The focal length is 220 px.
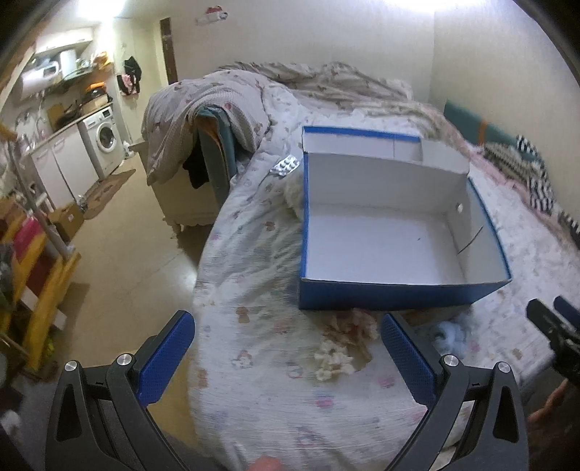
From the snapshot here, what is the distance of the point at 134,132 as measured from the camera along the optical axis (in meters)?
2.240

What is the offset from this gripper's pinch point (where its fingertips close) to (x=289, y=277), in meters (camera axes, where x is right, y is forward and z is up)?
(0.003, 0.233, -0.016)

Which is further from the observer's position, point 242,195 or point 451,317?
point 242,195

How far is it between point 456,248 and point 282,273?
1.192ft

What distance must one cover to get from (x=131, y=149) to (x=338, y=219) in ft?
2.998

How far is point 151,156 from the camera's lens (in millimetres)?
642

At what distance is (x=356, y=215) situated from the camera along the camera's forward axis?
0.427 meters

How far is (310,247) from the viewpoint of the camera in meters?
0.394

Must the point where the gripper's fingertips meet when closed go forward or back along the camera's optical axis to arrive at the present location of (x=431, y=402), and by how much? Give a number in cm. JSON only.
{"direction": "back", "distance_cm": 8.0}

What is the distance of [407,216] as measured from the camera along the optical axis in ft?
1.379

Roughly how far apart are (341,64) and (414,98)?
28.69 inches

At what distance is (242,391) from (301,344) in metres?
0.105

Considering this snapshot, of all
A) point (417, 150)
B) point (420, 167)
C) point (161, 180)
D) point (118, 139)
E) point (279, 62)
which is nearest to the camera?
point (420, 167)

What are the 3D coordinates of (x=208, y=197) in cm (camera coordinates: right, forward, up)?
(-33.8, 90.6, 21.3)

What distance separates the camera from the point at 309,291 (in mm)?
261

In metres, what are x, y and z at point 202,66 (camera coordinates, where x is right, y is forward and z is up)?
(-0.637, 1.171, 1.342)

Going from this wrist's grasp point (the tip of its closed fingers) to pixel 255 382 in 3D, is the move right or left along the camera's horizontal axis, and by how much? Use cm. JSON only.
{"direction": "left", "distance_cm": 4.2}

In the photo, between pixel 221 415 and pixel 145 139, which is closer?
pixel 221 415

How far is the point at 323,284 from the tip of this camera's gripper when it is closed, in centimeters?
11.4

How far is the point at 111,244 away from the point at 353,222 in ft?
4.868

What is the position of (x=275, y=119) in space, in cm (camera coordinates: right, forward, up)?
(-4.6, 76.7, 49.5)

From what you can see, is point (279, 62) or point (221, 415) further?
point (279, 62)

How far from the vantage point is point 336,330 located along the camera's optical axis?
0.944ft

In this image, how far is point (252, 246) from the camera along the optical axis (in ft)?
1.363

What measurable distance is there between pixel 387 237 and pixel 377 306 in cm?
15.4

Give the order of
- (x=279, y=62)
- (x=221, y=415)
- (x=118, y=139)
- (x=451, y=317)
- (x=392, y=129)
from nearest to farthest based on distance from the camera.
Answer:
(x=221, y=415), (x=451, y=317), (x=392, y=129), (x=279, y=62), (x=118, y=139)

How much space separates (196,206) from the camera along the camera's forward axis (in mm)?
965
